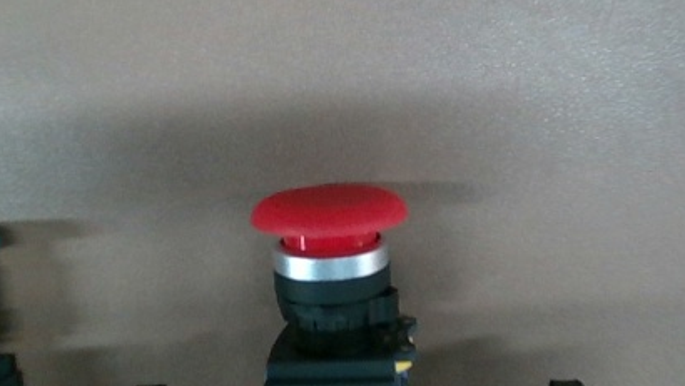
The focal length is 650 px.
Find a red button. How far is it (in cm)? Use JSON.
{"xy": [321, 219], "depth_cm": 15.5}
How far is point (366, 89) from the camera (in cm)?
18.0
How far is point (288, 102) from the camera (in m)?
0.181
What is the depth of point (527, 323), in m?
0.183
